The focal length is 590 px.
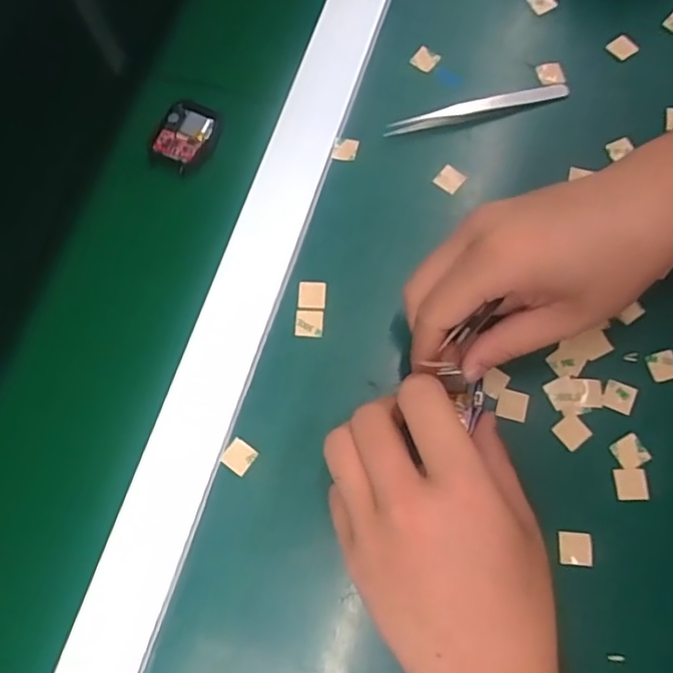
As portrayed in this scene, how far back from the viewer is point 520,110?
370 millimetres

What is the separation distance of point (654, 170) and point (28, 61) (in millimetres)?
916

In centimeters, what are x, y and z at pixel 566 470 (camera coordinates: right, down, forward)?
(12.0, 7.0, 30.7)

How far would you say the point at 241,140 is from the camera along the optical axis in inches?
44.93

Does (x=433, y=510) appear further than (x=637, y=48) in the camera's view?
No

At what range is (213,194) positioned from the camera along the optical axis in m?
1.12

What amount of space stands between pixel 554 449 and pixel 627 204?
129mm

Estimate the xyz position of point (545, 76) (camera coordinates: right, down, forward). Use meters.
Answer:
(0.135, -0.168, 0.378)

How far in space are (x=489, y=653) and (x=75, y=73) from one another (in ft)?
3.20

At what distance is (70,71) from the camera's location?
0.90 meters

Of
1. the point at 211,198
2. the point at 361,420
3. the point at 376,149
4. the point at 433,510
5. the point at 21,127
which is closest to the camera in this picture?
the point at 433,510

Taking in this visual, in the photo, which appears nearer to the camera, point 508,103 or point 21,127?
point 508,103

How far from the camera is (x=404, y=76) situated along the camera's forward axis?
0.39 m

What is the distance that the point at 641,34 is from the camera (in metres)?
0.39

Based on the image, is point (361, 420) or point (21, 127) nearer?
point (361, 420)

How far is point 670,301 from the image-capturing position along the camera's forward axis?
1.086 ft

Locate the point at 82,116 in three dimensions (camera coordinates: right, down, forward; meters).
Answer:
(-0.414, -0.359, 0.956)

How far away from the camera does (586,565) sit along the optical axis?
0.956ft

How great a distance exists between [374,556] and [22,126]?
958 millimetres

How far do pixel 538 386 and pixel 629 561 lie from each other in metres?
0.10

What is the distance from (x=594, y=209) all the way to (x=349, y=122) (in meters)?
0.17

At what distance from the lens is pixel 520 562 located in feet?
0.77

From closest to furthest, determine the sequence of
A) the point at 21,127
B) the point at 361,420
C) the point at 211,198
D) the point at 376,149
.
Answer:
the point at 361,420 < the point at 376,149 < the point at 21,127 < the point at 211,198
